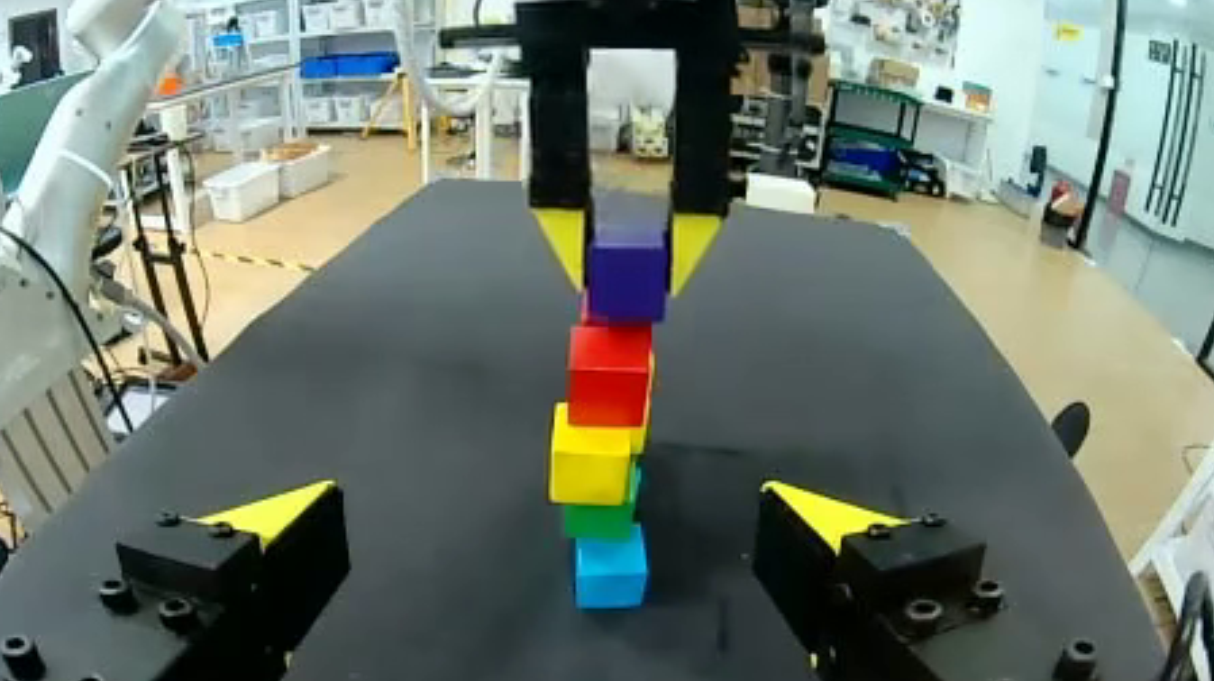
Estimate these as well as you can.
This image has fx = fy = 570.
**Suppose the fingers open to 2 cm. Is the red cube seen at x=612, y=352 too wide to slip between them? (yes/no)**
Yes.

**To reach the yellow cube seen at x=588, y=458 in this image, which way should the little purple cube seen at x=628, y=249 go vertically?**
down

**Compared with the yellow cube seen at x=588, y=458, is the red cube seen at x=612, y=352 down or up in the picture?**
up

